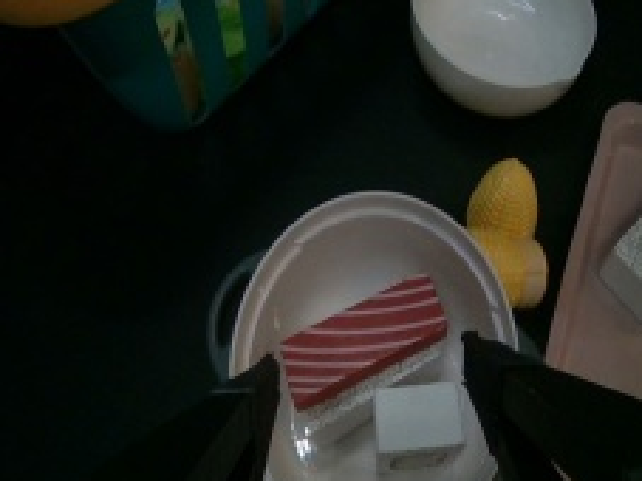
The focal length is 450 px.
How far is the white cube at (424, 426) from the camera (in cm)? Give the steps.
True size: about 3.4 cm
Edge pixels: (378, 429), (462, 424)
Apparent size = sqrt((462 - 378)^2 + (429 - 424)^2) = 84 px
Depth = focal length * true size / apparent size = 450 * 3.4 / 84 = 18.2 cm
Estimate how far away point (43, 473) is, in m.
0.209
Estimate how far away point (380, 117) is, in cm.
27.8
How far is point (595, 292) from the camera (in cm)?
23.0
